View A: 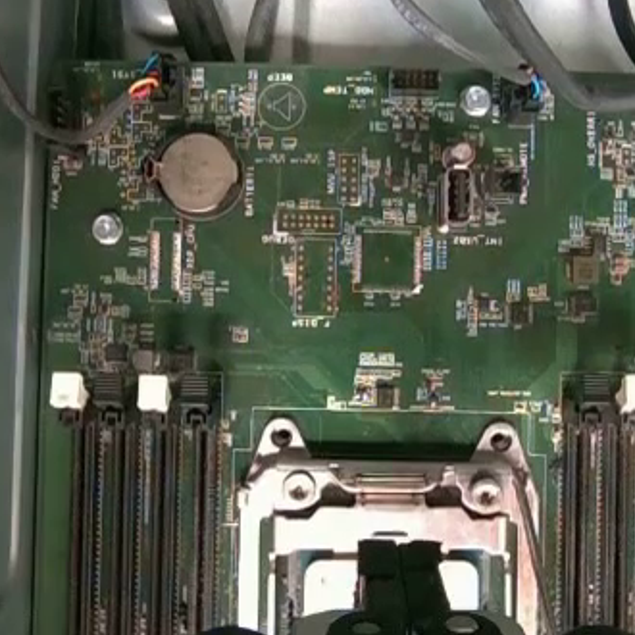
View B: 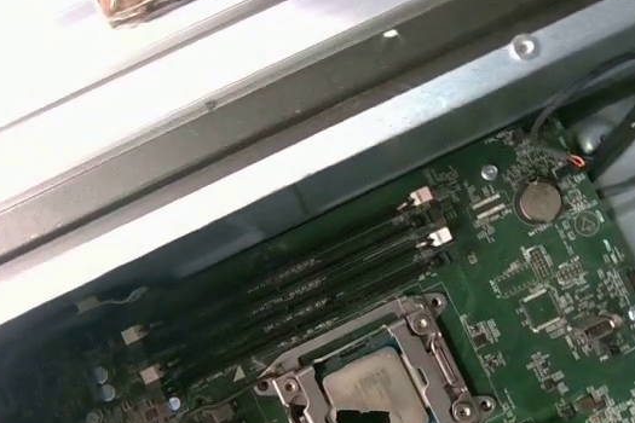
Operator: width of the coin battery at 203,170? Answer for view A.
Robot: Best guess: 0.8 inches.
